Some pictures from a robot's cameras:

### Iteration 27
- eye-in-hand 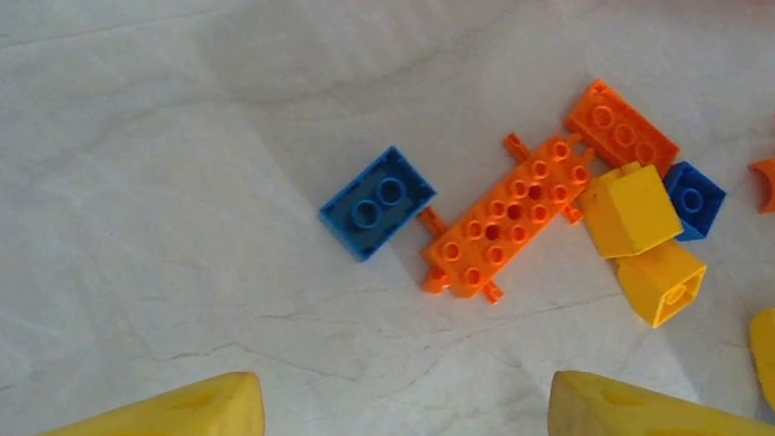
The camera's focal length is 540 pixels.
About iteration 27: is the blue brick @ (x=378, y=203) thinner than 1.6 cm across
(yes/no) no

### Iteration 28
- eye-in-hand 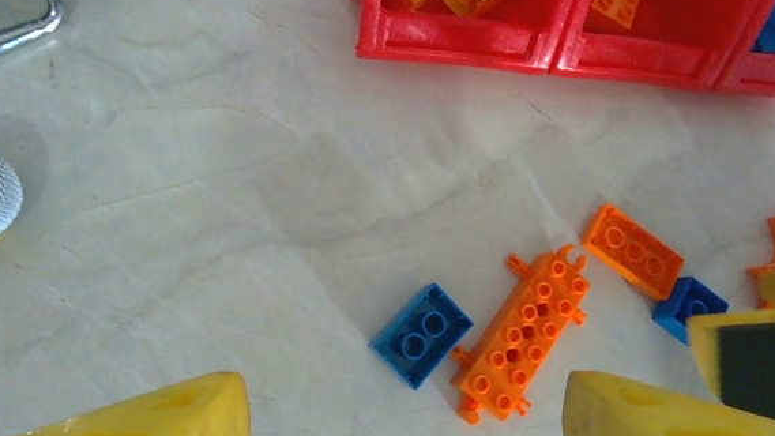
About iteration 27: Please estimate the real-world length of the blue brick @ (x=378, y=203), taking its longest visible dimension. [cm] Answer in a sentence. Lengthwise, the blue brick @ (x=378, y=203) comes in at around 4.9 cm.
